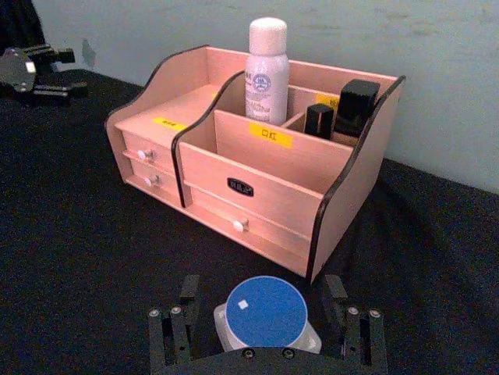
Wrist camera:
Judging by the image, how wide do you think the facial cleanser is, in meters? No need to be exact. 0.04
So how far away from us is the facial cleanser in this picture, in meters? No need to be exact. 0.29
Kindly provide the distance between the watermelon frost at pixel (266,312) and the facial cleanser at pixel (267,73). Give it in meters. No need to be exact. 0.21
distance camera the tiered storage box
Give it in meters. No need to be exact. 0.27
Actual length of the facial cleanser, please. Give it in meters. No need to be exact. 0.10
